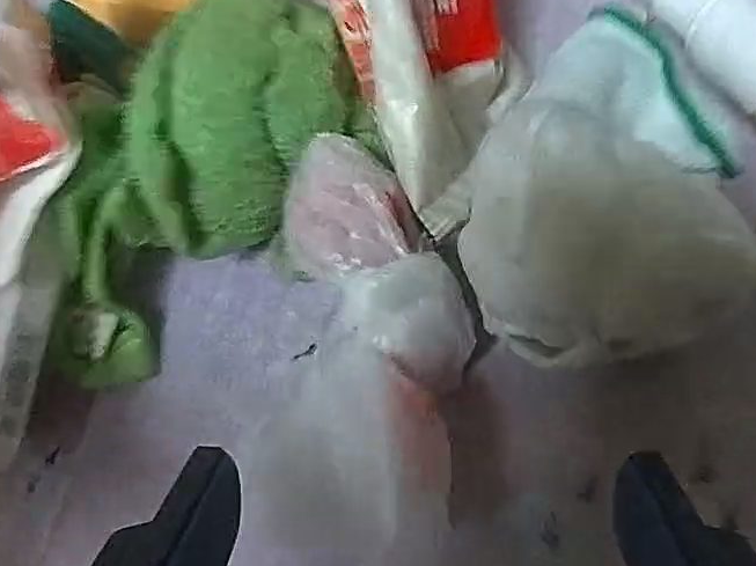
[request] width check, the plastic bag at <595, 250> vs 0.04 m: is it wider
(yes/no)
[reply] yes
[request] How far away from the viewer does the plastic bag at <595, 250> sit, in meters? Reply in plain English.
[reply] Looks like 0.134 m.
[request] Distance of the green cloth at <183, 167> relative to the plastic bag at <595, 250>, in meters? Reply in plain English.
[reply] My estimate is 0.101 m.
[request] How much distance separates the camera from the green cloth at <183, 167>, in meters? Reply in plain English.
[reply] I'd estimate 0.168 m.
